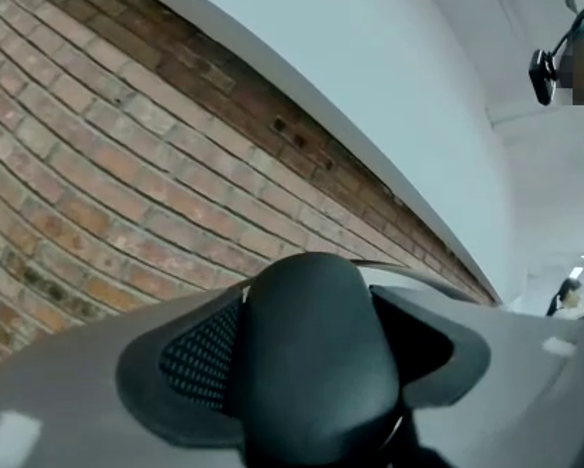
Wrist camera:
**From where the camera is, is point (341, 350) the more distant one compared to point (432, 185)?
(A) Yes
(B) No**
B

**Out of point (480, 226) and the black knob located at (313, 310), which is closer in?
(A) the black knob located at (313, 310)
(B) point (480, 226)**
A

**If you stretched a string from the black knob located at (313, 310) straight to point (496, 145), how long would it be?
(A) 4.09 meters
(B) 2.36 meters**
B

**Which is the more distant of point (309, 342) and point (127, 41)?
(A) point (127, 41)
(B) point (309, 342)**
A

